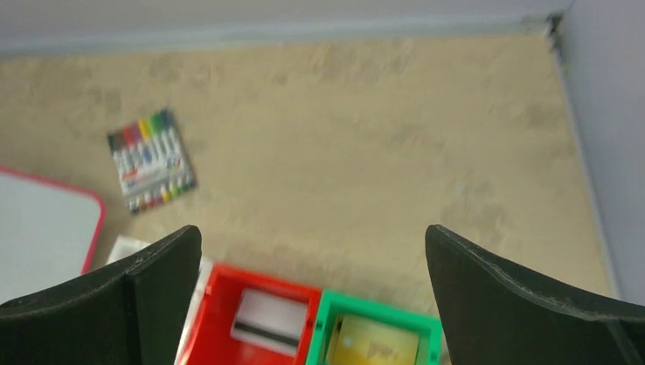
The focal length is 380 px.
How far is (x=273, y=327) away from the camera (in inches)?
17.02

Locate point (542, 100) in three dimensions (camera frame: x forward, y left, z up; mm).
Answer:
(535, -307, 114)

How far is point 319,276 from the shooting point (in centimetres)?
46.4

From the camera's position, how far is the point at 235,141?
1.807ft

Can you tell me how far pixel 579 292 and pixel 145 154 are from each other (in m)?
0.559

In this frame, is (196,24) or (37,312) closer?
(37,312)

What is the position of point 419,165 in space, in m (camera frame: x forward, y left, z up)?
(0.511, -0.129, 0.022)

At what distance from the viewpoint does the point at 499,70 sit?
560mm

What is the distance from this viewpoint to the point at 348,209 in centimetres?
49.5

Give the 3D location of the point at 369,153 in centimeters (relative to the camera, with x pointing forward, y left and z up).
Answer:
(52.5, -6.4, 4.0)

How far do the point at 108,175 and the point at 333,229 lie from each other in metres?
0.338

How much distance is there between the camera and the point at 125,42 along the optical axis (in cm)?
64.1

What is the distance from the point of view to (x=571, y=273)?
0.441m

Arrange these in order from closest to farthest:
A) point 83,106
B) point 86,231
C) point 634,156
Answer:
point 634,156 → point 86,231 → point 83,106

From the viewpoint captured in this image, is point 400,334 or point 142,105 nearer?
point 400,334

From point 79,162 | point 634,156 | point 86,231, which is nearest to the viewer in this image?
point 634,156

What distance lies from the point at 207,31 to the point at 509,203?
0.526 m

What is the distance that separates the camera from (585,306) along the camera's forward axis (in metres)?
0.069

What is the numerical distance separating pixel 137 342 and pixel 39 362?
0.114ft

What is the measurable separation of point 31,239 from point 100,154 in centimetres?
16.2

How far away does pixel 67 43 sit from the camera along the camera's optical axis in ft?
2.129

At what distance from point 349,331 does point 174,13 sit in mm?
539

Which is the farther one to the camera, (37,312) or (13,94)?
(13,94)
